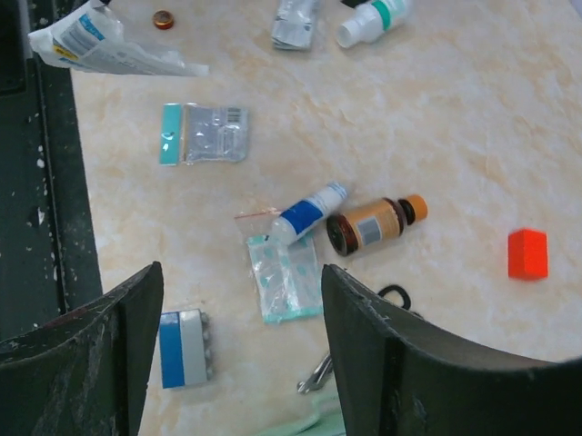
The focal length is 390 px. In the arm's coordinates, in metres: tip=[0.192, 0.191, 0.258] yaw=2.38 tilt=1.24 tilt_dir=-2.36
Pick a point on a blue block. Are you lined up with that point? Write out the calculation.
Blue block: pixel (185, 349)
Spot straight below the gripper: (221, 334)
Offset right in the image ≈ -0.031 m
Offset up in the image ≈ -0.016 m
Image right, in the arm's axes = (cos(yaw), sin(yaw)) = (cos(2.38), sin(2.38)) = (-0.724, 0.690)
Image up, in the arm's axes = (-sin(yaw), cos(yaw)) = (-0.690, -0.724)
Move = offset right * image right + offset up * image up = -0.031 * (-0.724, 0.690) + (-0.016) * (-0.690, -0.724) = (0.033, -0.010) m
Goal = tip + move = (0.192, 0.191) + (0.033, -0.010) = (0.225, 0.181) m
Length of the move = sqrt(0.033^2 + (-0.010)^2) = 0.034 m
Lined up (within 0.02 m)? 0.034 >= 0.02, so no
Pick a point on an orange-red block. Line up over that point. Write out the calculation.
Orange-red block: pixel (526, 253)
Spot straight below the gripper: (221, 334)
Offset right in the image ≈ 0.312 m
Offset up in the image ≈ 0.080 m
Image right, in the arm's axes = (cos(yaw), sin(yaw)) = (cos(2.38), sin(2.38)) = (-0.724, 0.690)
Image up, in the arm's axes = (-sin(yaw), cos(yaw)) = (-0.690, -0.724)
Move = offset right * image right + offset up * image up = 0.312 * (-0.724, 0.690) + 0.080 * (-0.690, -0.724) = (-0.281, 0.157) m
Goal = tip + move = (0.192, 0.191) + (-0.281, 0.157) = (-0.089, 0.348) m
Length of the move = sqrt((-0.281)^2 + 0.157^2) = 0.322 m
Lined up before moving (within 0.02 m)? 0.322 >= 0.02, so no
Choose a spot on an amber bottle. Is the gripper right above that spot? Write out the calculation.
Amber bottle: pixel (376, 224)
Spot straight below the gripper: (221, 334)
Offset right in the image ≈ 0.147 m
Offset up in the image ≈ 0.100 m
Image right, in the arm's axes = (cos(yaw), sin(yaw)) = (cos(2.38), sin(2.38)) = (-0.724, 0.690)
Image up, in the arm's axes = (-sin(yaw), cos(yaw)) = (-0.690, -0.724)
Move = offset right * image right + offset up * image up = 0.147 * (-0.724, 0.690) + 0.100 * (-0.690, -0.724) = (-0.175, 0.029) m
Goal = tip + move = (0.192, 0.191) + (-0.175, 0.029) = (0.017, 0.220) m
Length of the move = sqrt((-0.175)^2 + 0.029^2) = 0.177 m
Lined up (within 0.02 m)? 0.177 >= 0.02, so no
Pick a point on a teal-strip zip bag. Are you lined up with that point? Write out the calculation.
Teal-strip zip bag: pixel (205, 133)
Spot straight below the gripper: (221, 334)
Offset right in the image ≈ -0.023 m
Offset up in the image ≈ 0.214 m
Image right, in the arm's axes = (cos(yaw), sin(yaw)) = (cos(2.38), sin(2.38)) = (-0.724, 0.690)
Image up, in the arm's axes = (-sin(yaw), cos(yaw)) = (-0.690, -0.724)
Move = offset right * image right + offset up * image up = -0.023 * (-0.724, 0.690) + 0.214 * (-0.690, -0.724) = (-0.131, -0.171) m
Goal = tip + move = (0.192, 0.191) + (-0.131, -0.171) = (0.061, 0.020) m
Length of the move = sqrt((-0.131)^2 + (-0.171)^2) = 0.215 m
Lined up (within 0.02 m)? 0.215 >= 0.02, so no
